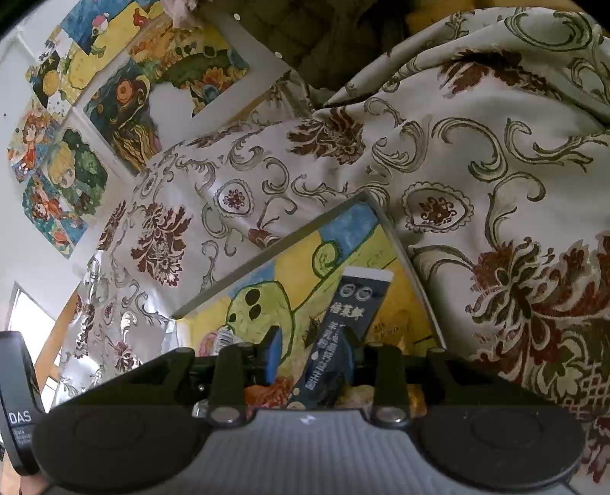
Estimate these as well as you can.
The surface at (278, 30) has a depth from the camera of 419mm.
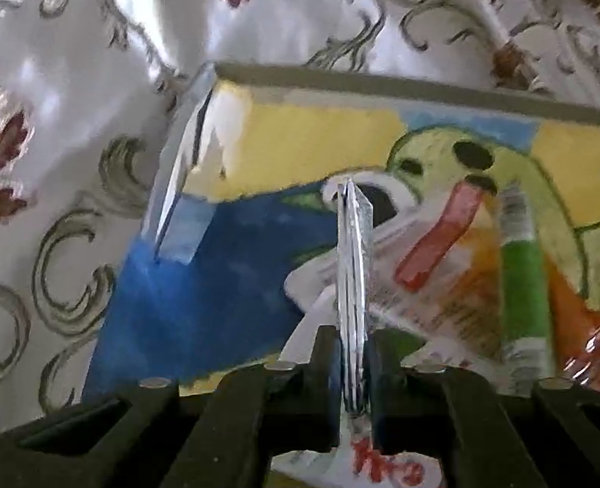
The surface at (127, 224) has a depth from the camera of 288mm.
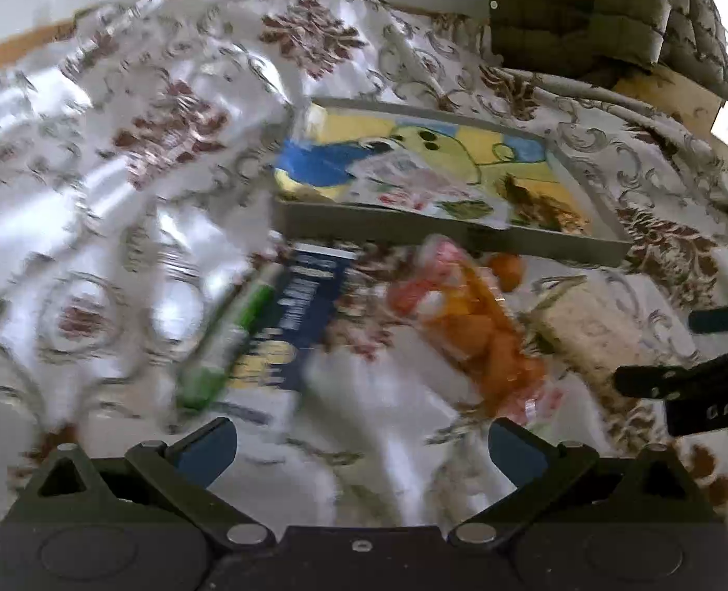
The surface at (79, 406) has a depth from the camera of 152mm.
